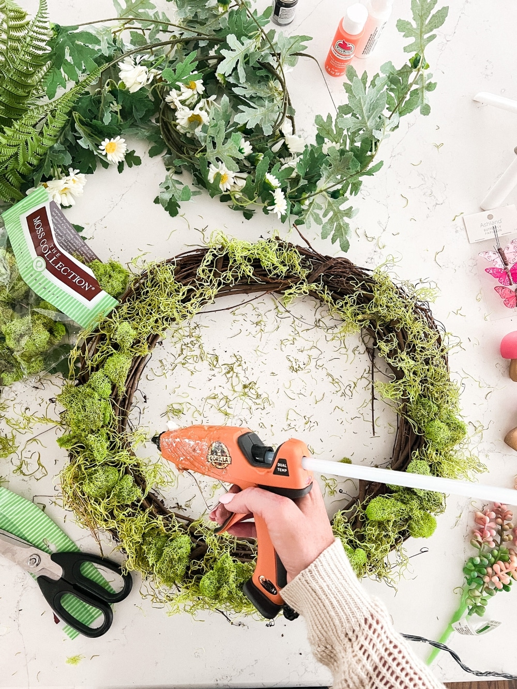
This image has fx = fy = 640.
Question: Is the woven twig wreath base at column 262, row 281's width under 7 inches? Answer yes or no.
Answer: No.

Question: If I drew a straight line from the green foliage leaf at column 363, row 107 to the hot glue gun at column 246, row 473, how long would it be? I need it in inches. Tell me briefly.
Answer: Roughly 15.2 inches.

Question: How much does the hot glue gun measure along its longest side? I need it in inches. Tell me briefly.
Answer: Around 7.4 inches long.

